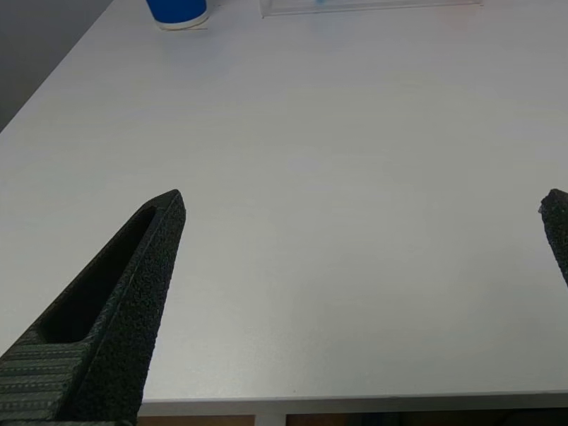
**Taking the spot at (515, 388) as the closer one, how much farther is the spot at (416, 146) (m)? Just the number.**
0.128

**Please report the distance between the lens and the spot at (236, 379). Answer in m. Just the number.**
0.217

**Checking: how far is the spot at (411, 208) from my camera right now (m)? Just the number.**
0.278

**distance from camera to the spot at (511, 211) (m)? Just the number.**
0.264

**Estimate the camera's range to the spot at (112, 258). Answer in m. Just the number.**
0.098

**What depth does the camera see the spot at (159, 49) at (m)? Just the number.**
0.485

